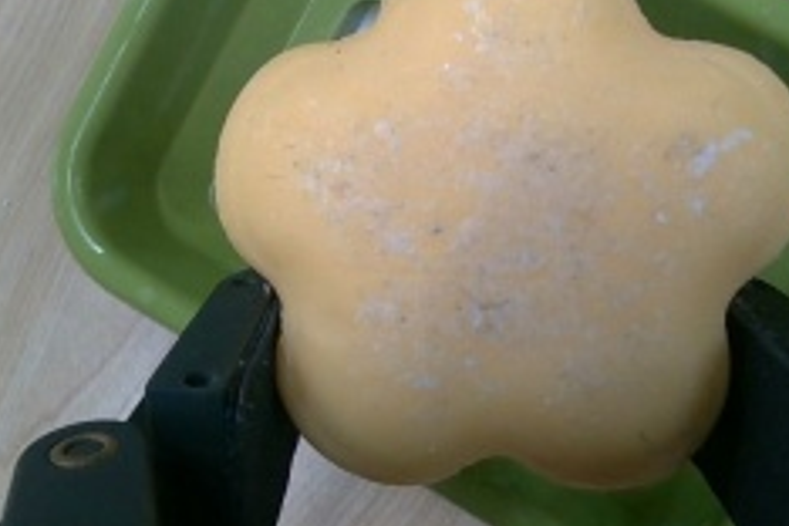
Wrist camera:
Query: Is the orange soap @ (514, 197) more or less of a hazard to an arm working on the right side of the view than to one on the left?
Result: More.
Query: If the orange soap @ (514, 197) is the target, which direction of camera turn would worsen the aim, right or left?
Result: Left.
